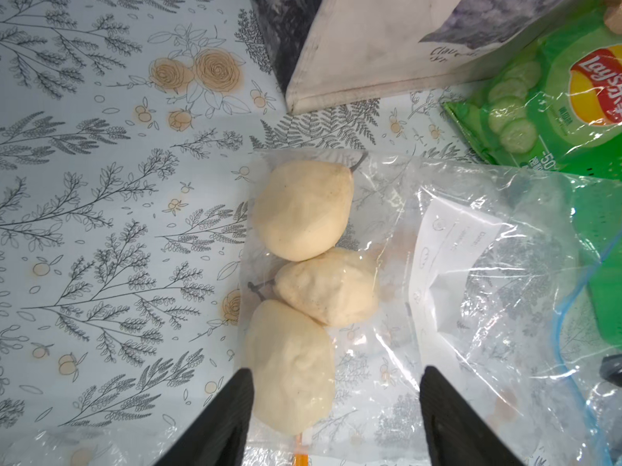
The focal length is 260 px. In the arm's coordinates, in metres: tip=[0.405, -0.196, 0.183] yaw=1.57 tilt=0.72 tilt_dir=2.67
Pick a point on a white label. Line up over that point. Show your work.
White label: at (452, 243)
Spot straight below the gripper: (281, 329)
Error right in the image ≈ 0.111 m
Error up in the image ≈ 0.056 m
Image right, in the arm's axes = (cos(yaw), sin(yaw)) = (cos(1.57), sin(1.57)) = (0.001, 1.000)
Image up, in the arm's axes = (-sin(yaw), cos(yaw)) = (-1.000, 0.001)
Move = error right × image right + error up × image up = 0.111 × (0.001, 1.000) + 0.056 × (-1.000, 0.001) = (-0.056, 0.111) m
Target = tip + move = (0.405, -0.196) + (-0.056, 0.111) = (0.349, -0.085) m
Length of the move = √((-0.056)² + 0.111²) = 0.124 m
Lined up to begin with (within 0.02 m)? 0.124 ≥ 0.02, so no
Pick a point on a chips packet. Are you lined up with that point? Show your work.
Chips packet: at (586, 89)
Spot straight below the gripper: (281, 329)
Error right in the image ≈ 0.296 m
Error up in the image ≈ 0.211 m
Image right, in the arm's axes = (cos(yaw), sin(yaw)) = (cos(1.57), sin(1.57)) = (0.001, 1.000)
Image up, in the arm's axes = (-sin(yaw), cos(yaw)) = (-1.000, 0.001)
Move = error right × image right + error up × image up = 0.296 × (0.001, 1.000) + 0.211 × (-1.000, 0.001) = (-0.211, 0.296) m
Target = tip + move = (0.405, -0.196) + (-0.211, 0.296) = (0.194, 0.100) m
Length of the move = √((-0.211)² + 0.296²) = 0.364 m
Lined up (within 0.02 m)? 0.364 ≥ 0.02, so no
